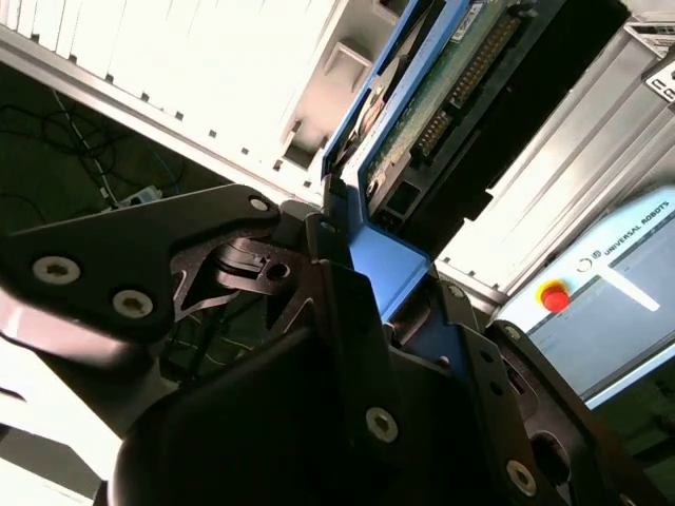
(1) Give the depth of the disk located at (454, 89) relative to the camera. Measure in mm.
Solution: About 119 millimetres from the camera.
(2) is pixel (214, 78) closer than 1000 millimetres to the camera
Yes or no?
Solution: yes
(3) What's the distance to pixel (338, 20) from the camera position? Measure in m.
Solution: Looks like 0.405 metres.
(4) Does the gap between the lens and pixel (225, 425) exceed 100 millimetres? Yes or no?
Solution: no
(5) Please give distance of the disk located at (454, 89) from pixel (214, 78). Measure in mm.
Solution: My estimate is 381 millimetres.
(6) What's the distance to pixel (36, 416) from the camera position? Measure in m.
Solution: Maybe 0.073 metres.
